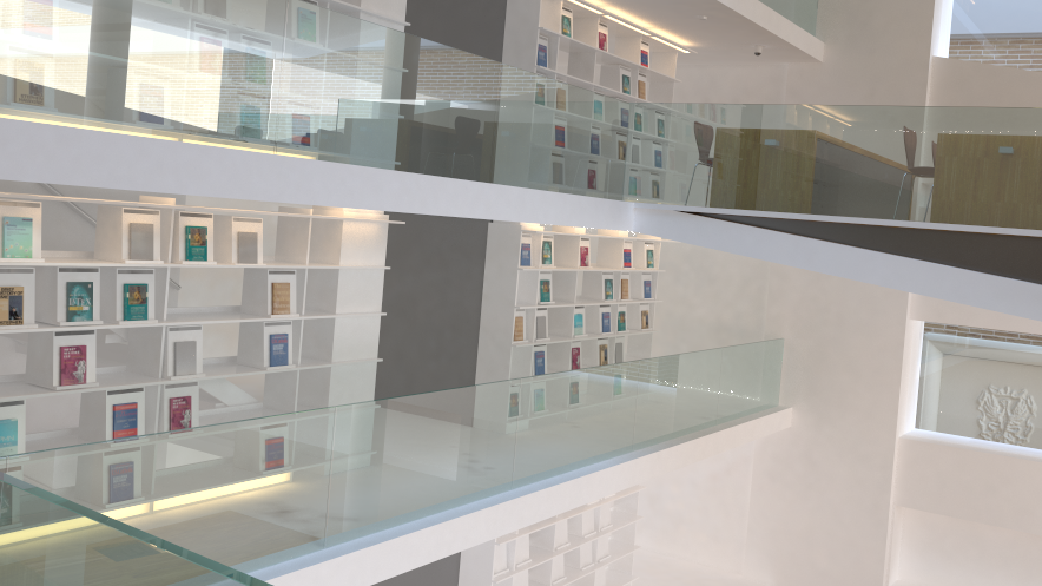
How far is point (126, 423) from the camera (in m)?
5.690
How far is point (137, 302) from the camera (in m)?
5.683
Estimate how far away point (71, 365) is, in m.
5.394
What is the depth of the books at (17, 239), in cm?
509.8
